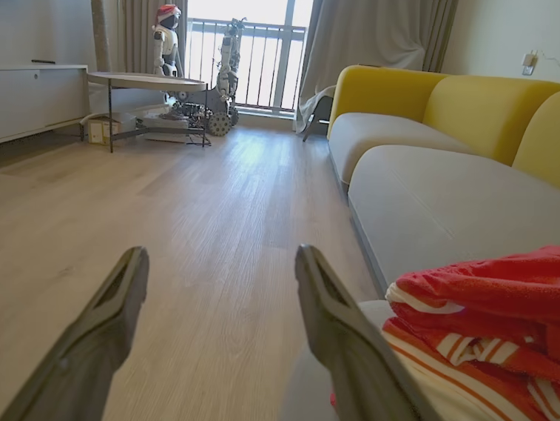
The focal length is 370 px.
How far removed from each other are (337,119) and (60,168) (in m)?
1.92

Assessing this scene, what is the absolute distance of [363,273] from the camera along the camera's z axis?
1.27 meters

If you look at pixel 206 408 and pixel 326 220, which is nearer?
pixel 206 408

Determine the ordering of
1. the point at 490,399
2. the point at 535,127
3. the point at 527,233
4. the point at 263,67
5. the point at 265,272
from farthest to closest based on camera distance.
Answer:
the point at 263,67
the point at 535,127
the point at 265,272
the point at 527,233
the point at 490,399

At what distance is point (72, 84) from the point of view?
2141 millimetres

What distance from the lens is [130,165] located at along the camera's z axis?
6.815 ft

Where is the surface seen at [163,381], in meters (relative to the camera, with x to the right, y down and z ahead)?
(-0.235, 0.345, 0.721)

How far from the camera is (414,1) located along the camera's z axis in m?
3.53

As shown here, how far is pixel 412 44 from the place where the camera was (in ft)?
11.60

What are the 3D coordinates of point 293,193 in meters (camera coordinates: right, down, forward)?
(0.064, -0.087, 1.976)

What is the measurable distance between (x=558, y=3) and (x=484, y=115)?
2.678ft

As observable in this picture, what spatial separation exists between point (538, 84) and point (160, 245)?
1.65 metres

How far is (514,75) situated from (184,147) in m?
2.13

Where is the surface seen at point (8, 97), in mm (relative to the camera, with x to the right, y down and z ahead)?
(-1349, -564, 1606)

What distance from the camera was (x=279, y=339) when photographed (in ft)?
2.97

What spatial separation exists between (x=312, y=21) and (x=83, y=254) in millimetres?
3385

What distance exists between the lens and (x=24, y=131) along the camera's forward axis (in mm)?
1765

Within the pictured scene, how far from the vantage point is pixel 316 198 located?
1949 mm

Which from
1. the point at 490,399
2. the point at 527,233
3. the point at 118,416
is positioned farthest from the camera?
the point at 527,233

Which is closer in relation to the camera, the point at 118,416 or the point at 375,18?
the point at 118,416

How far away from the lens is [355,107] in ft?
9.33

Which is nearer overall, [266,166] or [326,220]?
[326,220]

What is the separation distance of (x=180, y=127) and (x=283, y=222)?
1.57 metres
